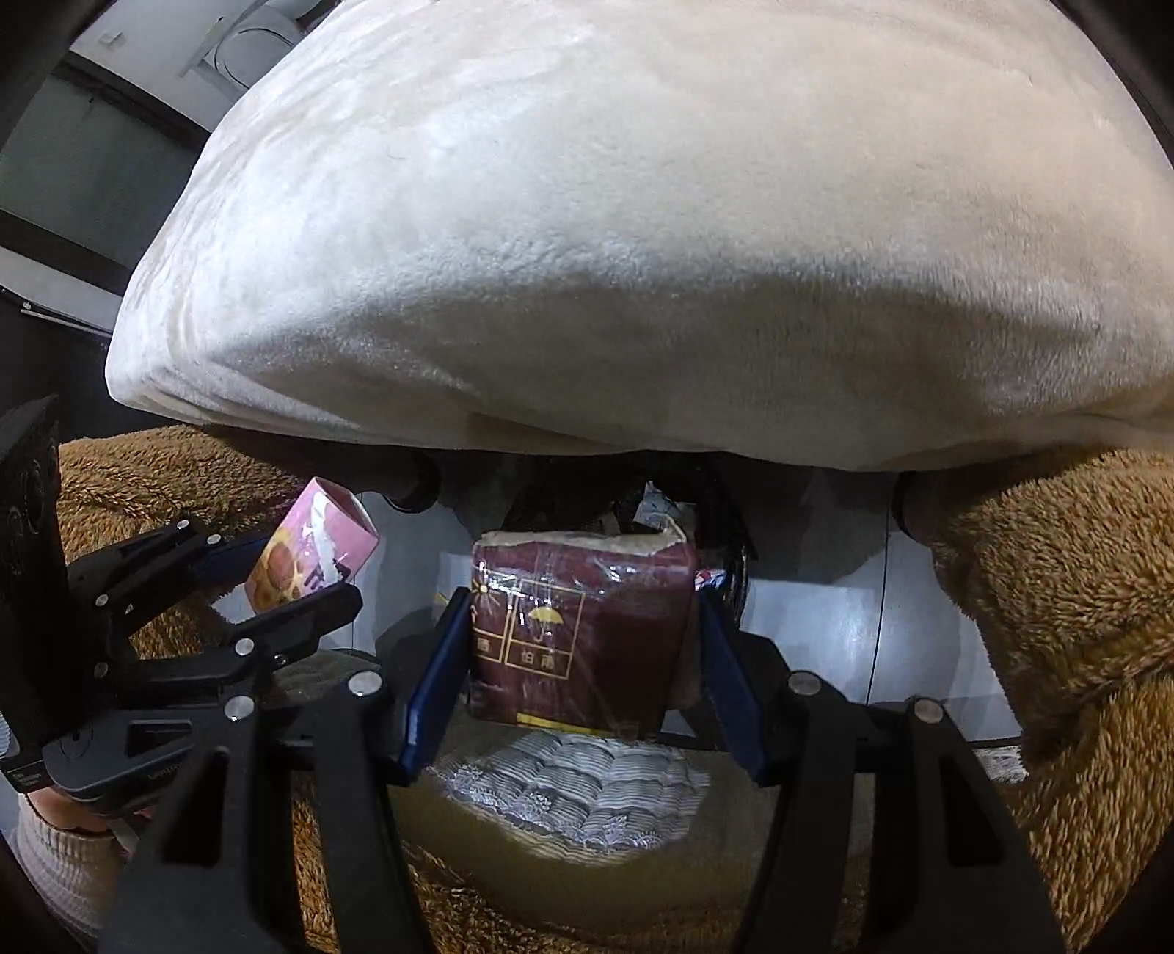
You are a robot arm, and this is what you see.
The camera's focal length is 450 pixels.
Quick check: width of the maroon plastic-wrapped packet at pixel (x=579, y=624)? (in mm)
~52 mm

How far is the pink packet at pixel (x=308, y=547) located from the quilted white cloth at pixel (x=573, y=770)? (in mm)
~316 mm

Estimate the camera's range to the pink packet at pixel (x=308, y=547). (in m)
~0.140 m

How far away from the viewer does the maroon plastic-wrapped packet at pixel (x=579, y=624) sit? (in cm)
~10.1 cm

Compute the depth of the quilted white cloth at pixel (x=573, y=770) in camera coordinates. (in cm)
~34.0 cm

